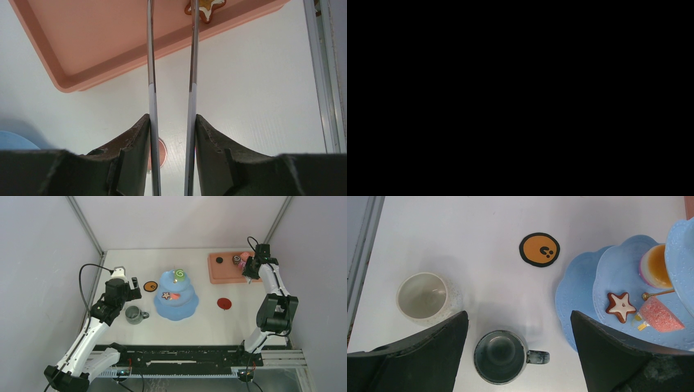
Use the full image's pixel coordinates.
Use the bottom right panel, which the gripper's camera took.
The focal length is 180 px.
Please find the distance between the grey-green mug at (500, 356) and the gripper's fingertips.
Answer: 21.7 cm
